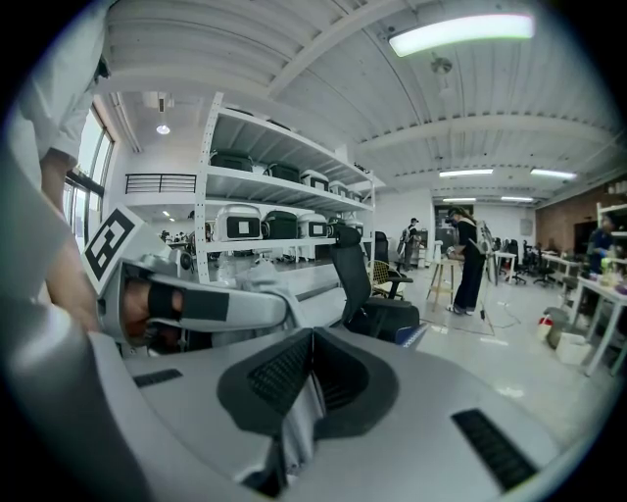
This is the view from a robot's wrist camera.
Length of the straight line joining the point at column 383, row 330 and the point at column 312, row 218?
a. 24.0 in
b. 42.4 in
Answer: b
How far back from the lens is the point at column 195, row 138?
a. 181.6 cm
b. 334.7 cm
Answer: b
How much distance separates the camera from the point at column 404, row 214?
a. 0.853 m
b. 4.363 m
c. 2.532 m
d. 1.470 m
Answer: b
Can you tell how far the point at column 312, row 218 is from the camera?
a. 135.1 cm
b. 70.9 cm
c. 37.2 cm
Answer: a
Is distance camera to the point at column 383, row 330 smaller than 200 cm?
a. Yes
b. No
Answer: a
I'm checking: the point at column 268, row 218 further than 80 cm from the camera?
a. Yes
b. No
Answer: a
